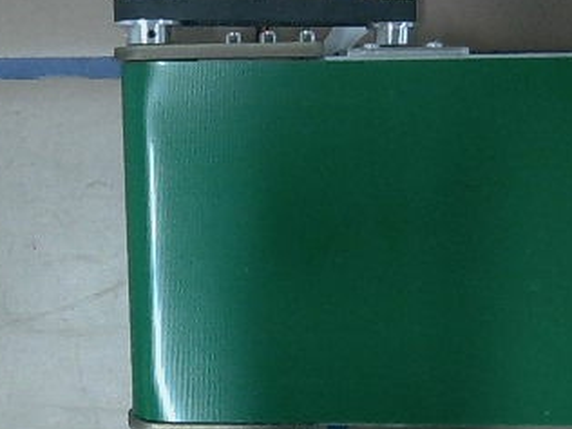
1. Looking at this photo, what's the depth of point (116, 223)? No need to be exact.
0.41 m
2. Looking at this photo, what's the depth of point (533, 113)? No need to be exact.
0.34 m
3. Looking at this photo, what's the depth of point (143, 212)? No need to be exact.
0.34 m
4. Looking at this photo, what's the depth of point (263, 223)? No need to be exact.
0.34 m
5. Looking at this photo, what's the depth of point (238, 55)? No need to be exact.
0.33 m
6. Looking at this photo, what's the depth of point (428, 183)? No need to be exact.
0.34 m
